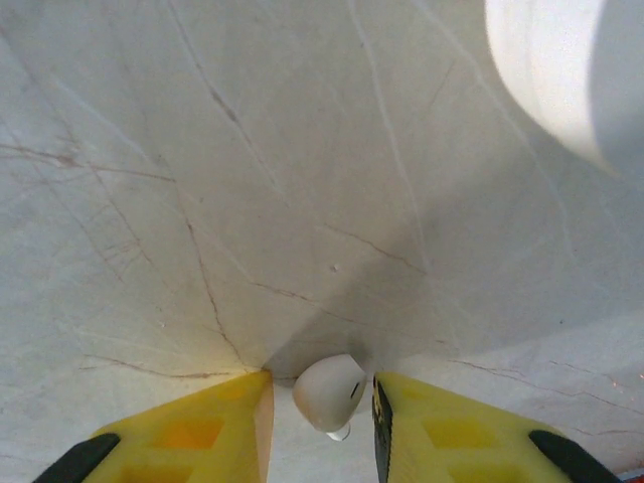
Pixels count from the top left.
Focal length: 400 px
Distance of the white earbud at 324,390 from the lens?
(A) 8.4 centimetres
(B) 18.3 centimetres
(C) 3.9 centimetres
(A)

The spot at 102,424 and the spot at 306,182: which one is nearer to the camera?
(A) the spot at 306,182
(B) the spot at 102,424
(A)

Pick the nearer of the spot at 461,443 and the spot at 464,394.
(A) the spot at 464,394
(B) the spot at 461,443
(B)

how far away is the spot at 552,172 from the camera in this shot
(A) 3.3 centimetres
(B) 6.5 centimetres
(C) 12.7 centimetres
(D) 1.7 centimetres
(B)

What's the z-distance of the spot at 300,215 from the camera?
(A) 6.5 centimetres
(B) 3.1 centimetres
(A)

